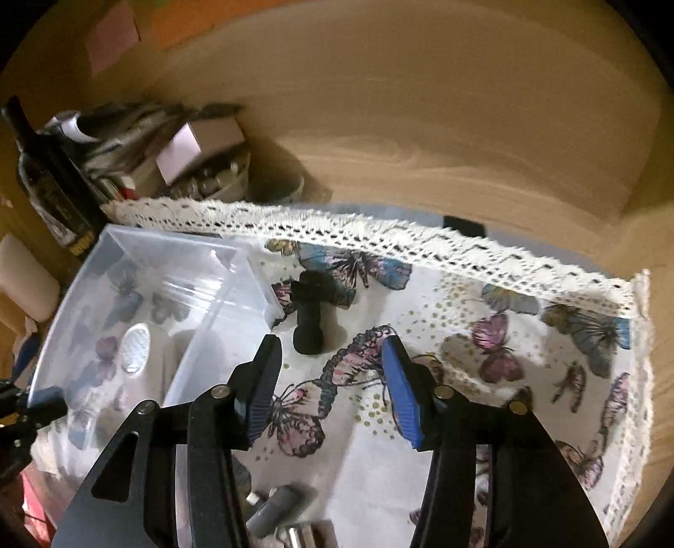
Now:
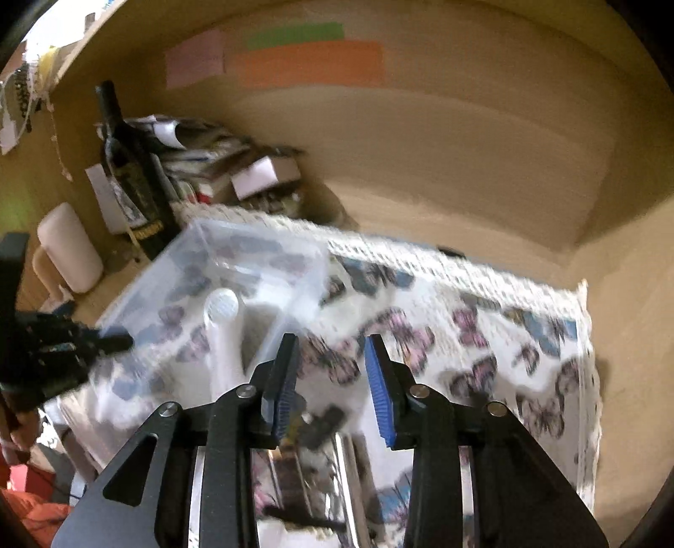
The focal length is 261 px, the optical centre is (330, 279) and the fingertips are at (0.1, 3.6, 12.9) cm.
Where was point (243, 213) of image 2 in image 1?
[169, 204]
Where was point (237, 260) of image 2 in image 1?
[165, 270]
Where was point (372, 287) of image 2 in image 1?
[346, 290]
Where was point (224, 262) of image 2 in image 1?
[153, 274]
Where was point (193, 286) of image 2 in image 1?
[126, 307]
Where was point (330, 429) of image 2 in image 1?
[284, 515]
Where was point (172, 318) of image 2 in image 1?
[107, 353]
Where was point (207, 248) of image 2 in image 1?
[132, 258]
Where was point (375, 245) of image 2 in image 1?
[348, 223]
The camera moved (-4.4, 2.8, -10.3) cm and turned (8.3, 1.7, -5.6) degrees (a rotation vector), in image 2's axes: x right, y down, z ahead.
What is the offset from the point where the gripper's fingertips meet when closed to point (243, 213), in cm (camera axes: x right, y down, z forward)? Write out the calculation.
In image 1: (169, 204)
Lens distortion: too large to triangulate
Depth by eye ≈ 32.0 cm
Right of the camera ≈ -11.3 cm
Down from the camera ≈ -8.5 cm
From the fingertips = (right, down, depth) - fingertips = (-11.3, -8.5, 32.0) - (0.1, 3.6, 12.9) = (-11.4, -12.1, 19.1) cm
Between the fingers? no
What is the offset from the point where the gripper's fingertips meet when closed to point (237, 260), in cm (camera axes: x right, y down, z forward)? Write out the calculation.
In image 1: (165, 270)
Lens distortion: too large to triangulate
Depth by eye ≈ 31.1 cm
Right of the camera ≈ -11.6 cm
Down from the camera ≈ -2.4 cm
From the fingertips = (right, down, depth) - fingertips = (-11.6, -2.4, 31.1) - (0.1, 3.6, 12.9) = (-11.7, -6.0, 18.2) cm
Between the fingers? no
